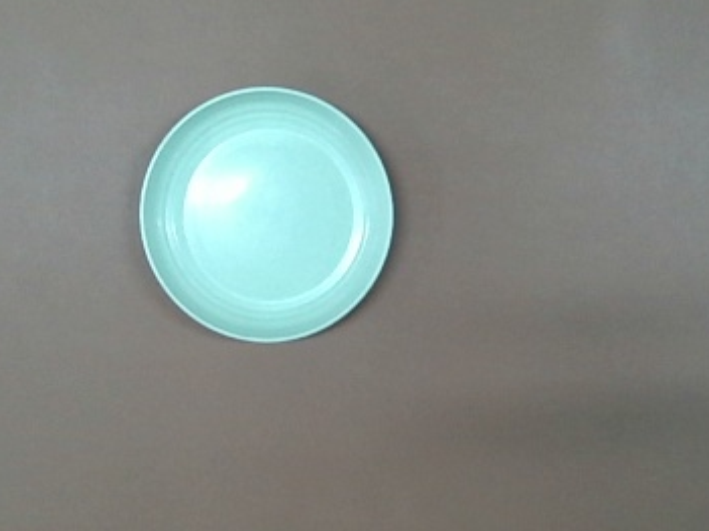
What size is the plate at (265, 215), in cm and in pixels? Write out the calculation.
Actual size ≈ 20.0 cm
Edges: (177, 304), (355, 125)
Size in pixels = sqrt((355 - 177)^2 + (304 - 125)^2) = 252 px
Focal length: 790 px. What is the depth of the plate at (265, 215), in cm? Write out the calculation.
Distance = focal length * actual size / size in pixels = 790 * 20.0 / 252 = 62.7 cm
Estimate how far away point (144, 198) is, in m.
0.613
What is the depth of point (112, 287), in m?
0.647
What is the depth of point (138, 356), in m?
0.654
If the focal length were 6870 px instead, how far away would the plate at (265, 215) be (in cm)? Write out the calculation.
Distance = focal length * actual size / size in pixels = 6870 * 20.0 / 252 = 545.2 cm
